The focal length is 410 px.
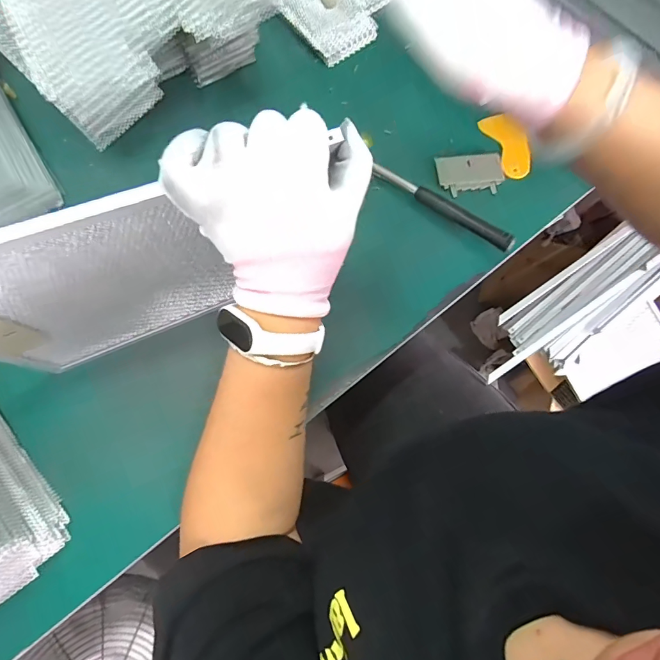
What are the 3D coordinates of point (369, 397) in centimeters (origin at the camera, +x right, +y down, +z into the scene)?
(5.9, 9.9, 61.1)

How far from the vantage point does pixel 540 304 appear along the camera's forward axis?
2.339 ft

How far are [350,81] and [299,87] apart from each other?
0.243 feet

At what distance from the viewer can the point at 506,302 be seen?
3.896 ft

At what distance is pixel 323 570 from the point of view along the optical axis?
0.948 feet

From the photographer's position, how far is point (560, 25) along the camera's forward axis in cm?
24.9

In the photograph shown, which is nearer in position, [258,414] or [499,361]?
[258,414]

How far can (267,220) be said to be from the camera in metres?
0.257

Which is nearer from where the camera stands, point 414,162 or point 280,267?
point 280,267

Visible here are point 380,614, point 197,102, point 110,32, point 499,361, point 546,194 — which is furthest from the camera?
point 499,361

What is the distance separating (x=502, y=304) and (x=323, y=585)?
3.539ft

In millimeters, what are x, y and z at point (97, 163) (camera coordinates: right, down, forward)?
(-316, -226, 564)

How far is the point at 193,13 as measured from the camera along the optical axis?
0.426 metres

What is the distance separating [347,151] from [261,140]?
0.182 feet

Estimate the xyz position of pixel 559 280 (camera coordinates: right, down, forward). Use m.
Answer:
(0.385, -0.083, 0.695)

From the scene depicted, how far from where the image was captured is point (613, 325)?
0.652 meters

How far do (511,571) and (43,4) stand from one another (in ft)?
2.145

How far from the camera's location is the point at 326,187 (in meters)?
0.256

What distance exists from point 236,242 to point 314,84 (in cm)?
44.3

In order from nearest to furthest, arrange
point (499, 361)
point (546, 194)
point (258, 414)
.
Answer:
point (258, 414)
point (546, 194)
point (499, 361)

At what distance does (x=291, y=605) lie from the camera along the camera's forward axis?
26.4 cm

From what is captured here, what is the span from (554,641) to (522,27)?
0.349 m

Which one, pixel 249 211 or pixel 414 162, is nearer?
pixel 249 211
